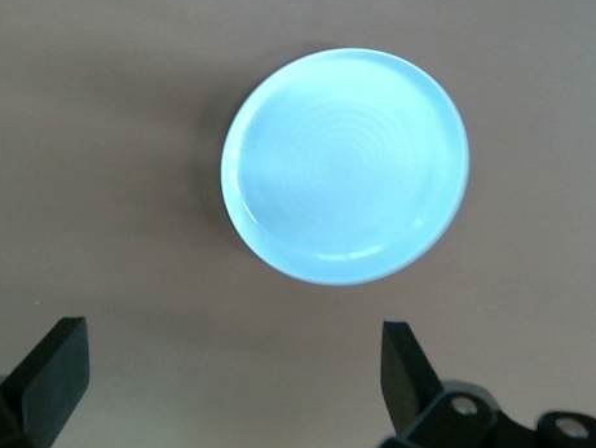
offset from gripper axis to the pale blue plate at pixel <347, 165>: 0.07 m to the right and 0.02 m up
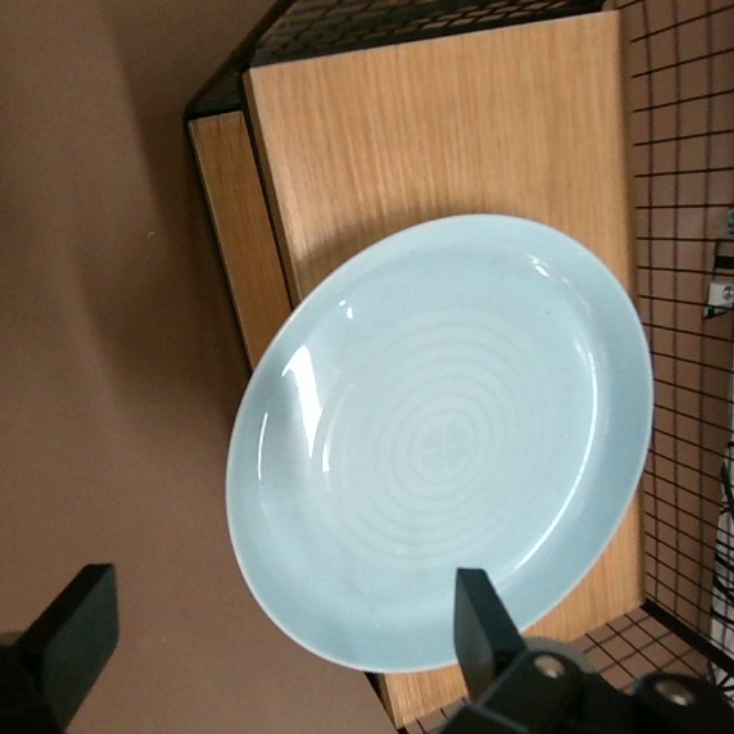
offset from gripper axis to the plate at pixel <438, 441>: 0.05 m to the right and 0.02 m up
